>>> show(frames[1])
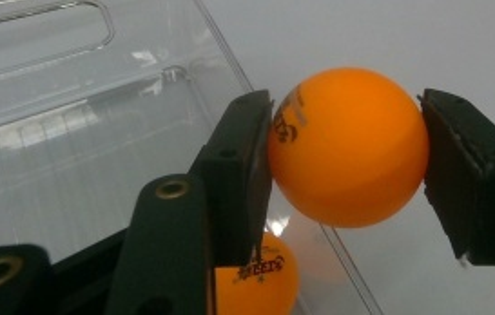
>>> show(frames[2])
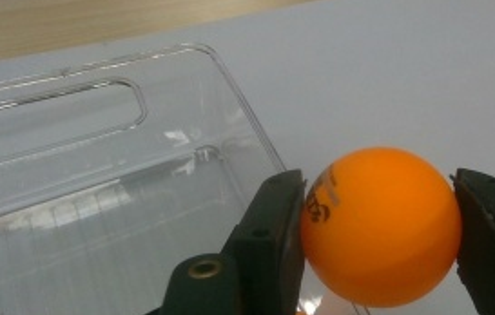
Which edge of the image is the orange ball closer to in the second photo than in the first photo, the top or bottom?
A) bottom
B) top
A
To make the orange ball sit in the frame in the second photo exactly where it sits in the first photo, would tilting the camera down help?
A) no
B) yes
B
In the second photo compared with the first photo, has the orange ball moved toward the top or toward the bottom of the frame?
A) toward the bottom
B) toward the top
A
